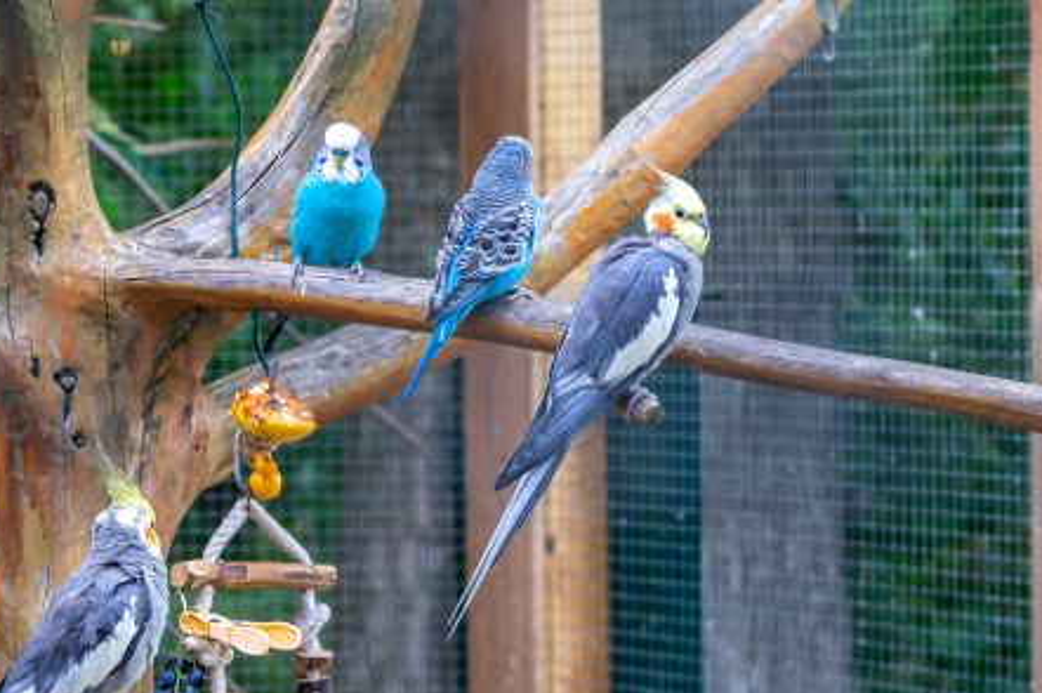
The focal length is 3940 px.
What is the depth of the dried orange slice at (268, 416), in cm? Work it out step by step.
Edges: (229, 412), (313, 412)
Physical size ~ 10.2 cm
Size in the image = 313 - 229 = 84 px
Distance = focal length * physical size / size in the image = 3940 * 10.2 / 84 = 478.4 cm
